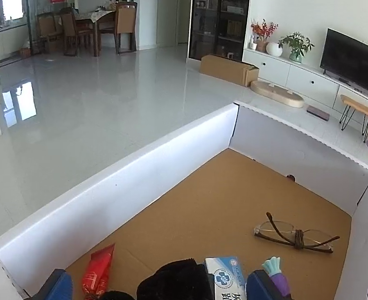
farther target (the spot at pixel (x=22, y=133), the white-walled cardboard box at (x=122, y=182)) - The spot at pixel (x=22, y=133)
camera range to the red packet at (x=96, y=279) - 8 inches
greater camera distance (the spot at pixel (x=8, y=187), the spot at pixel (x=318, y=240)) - The spot at pixel (x=8, y=187)
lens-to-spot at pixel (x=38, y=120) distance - 68 inches
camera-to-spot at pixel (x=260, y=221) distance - 13 inches
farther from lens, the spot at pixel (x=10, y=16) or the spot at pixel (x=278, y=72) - The spot at pixel (x=10, y=16)
